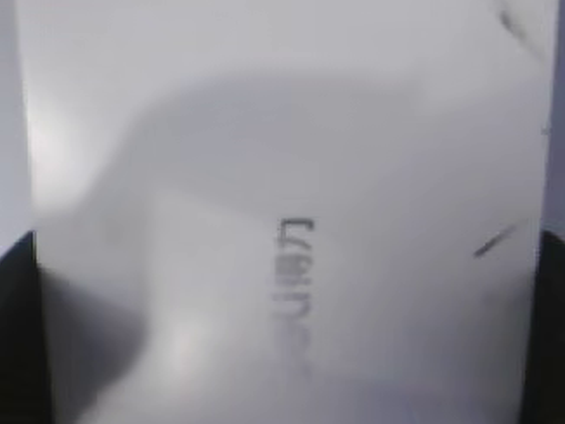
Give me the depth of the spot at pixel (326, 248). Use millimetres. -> 100 mm
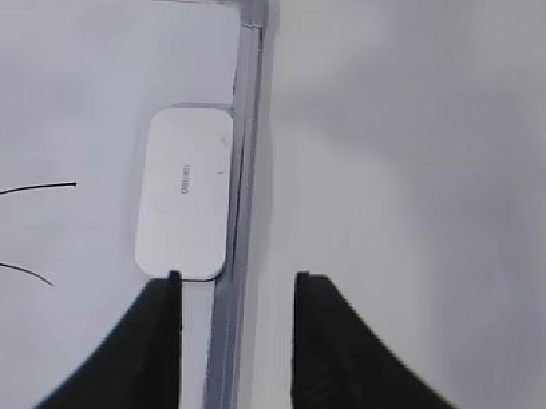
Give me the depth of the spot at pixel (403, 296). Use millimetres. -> 466 mm
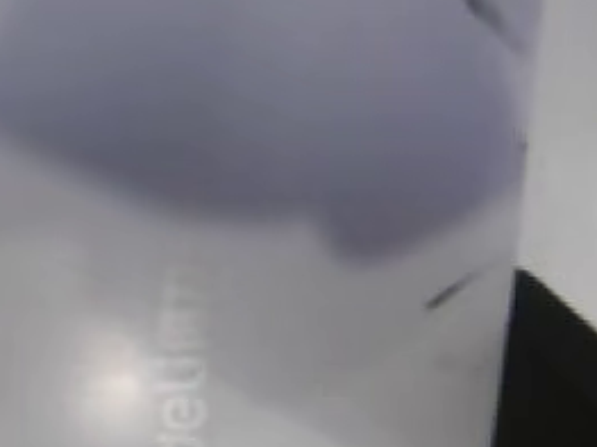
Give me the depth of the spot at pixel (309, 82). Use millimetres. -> 93 mm
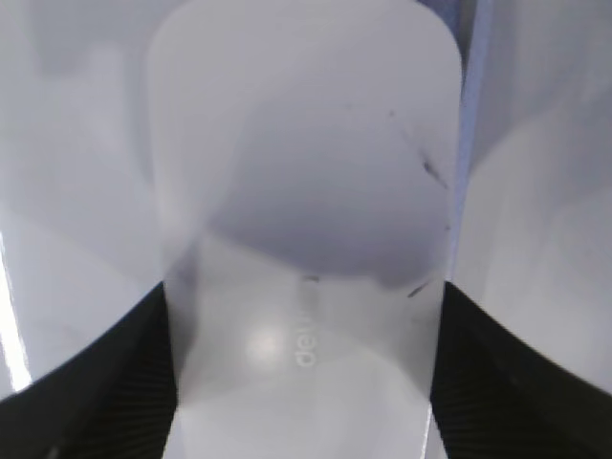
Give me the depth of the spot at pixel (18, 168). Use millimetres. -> 123 mm
